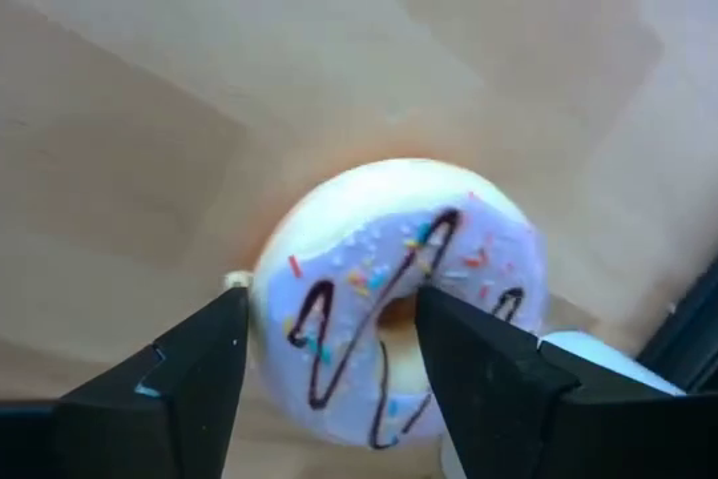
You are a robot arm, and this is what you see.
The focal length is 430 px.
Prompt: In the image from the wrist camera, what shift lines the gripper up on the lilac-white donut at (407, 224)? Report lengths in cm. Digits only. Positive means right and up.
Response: 1.3, 2.5

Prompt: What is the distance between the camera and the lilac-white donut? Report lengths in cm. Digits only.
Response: 9.6

